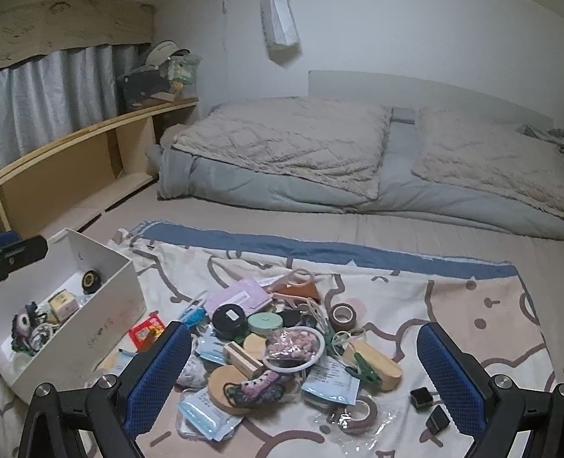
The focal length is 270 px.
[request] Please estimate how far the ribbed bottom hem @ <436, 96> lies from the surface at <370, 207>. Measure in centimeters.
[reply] No ribbed bottom hem in view.
